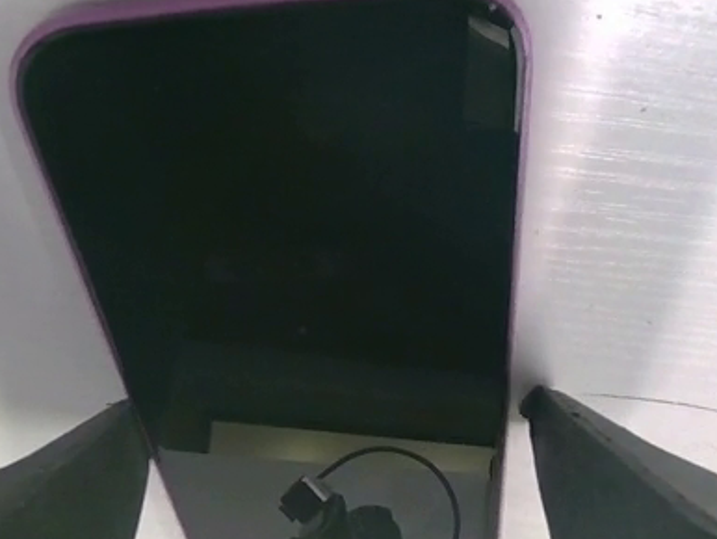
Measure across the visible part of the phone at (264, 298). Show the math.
Real span ≈ 7.1 cm
Edge pixels: (99, 316), (515, 272)
Apparent span = √((515 - 99)² + (316 - 272)²) = 418 px
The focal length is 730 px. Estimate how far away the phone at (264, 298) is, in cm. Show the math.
Distance = focal length × real span / apparent span = 730 × 7.1 / 418 = 12.4 cm
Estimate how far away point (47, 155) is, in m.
0.11
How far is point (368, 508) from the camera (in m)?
0.16
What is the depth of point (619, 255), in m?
0.13
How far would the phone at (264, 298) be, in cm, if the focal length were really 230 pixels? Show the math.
Distance = focal length × real span / apparent span = 230 × 7.1 / 418 = 3.9 cm
